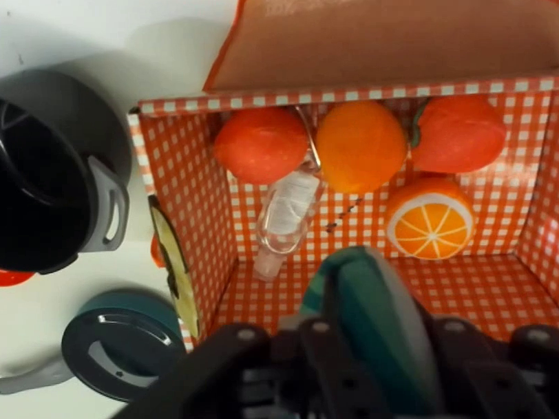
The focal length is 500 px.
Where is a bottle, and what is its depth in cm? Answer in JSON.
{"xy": [290, 211], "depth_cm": 35.6}
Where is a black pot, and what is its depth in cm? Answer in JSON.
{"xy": [5, 176], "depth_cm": 36.3}
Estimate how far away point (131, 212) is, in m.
0.39
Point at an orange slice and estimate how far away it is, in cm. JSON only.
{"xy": [430, 218], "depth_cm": 31.8}
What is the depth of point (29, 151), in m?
0.36
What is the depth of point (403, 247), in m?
0.33
